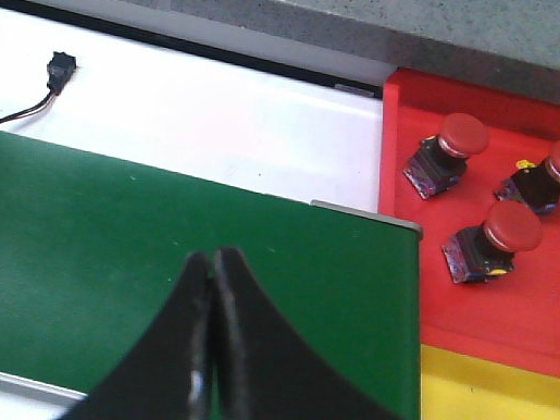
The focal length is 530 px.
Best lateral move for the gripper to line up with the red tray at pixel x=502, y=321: right.
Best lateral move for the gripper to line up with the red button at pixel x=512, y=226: right.
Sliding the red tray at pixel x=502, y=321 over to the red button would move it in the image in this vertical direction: up.
